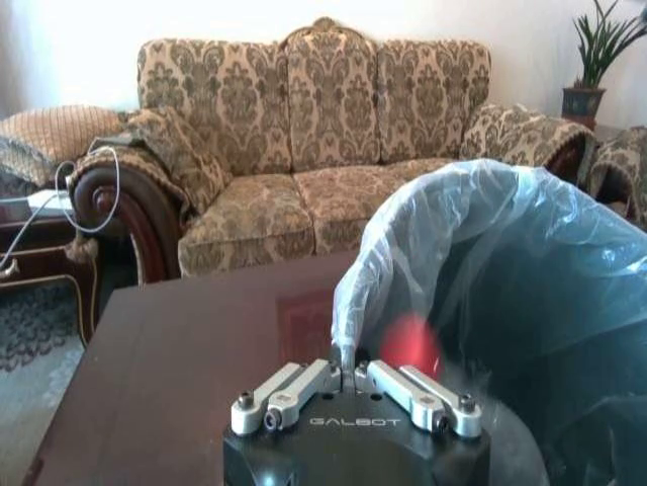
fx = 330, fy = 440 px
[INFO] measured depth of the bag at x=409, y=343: 0.26 m
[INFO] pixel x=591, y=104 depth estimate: 2.36 m
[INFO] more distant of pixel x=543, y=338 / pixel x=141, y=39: pixel x=141, y=39
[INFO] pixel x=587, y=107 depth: 2.37 m
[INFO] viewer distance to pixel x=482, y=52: 2.02 m
